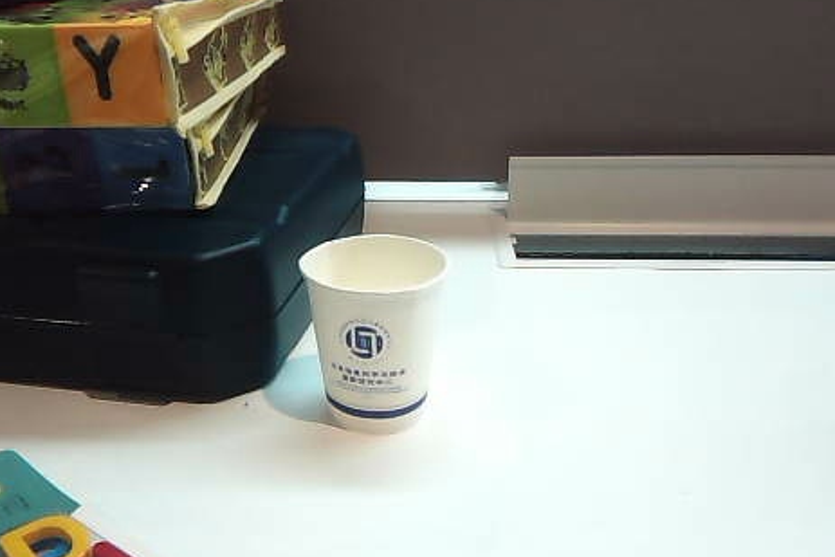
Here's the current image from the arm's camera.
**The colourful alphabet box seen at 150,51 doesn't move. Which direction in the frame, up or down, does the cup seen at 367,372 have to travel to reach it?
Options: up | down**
up

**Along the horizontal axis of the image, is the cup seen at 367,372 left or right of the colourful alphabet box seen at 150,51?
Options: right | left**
right

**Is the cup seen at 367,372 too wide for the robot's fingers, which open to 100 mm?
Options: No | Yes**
No

